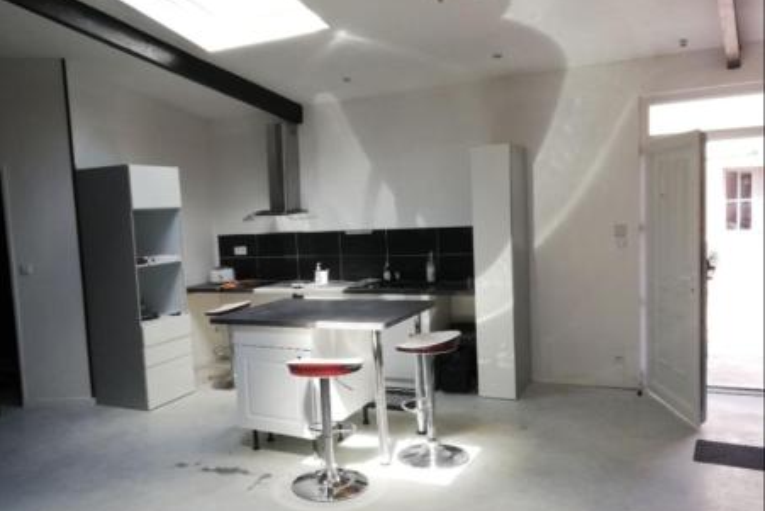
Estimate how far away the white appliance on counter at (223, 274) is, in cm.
581.4
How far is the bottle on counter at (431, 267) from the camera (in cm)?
507.4
